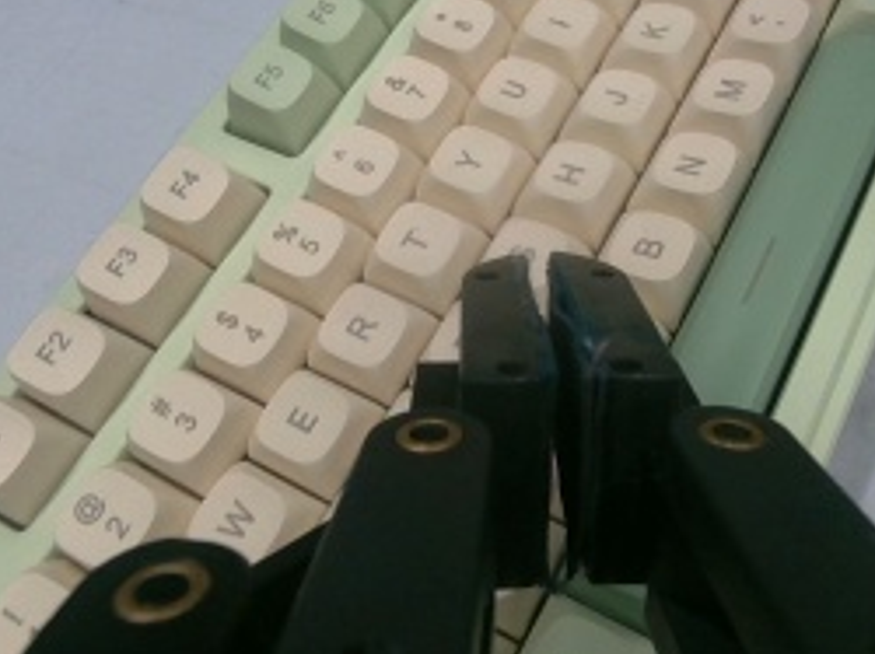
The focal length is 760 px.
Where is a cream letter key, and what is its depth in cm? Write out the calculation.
Pixel: (428, 246)
Edge pixels: (405, 295), (445, 214)
Apparent span = sqrt((445 - 405)^2 + (295 - 214)^2) = 90 px
Physical span ≈ 1.7 cm
Distance from the camera = focal length * physical span / apparent span = 760 * 1.7 / 90 = 14.4 cm
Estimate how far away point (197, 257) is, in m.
0.144
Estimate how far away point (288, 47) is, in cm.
15.7
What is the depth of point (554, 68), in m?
0.151
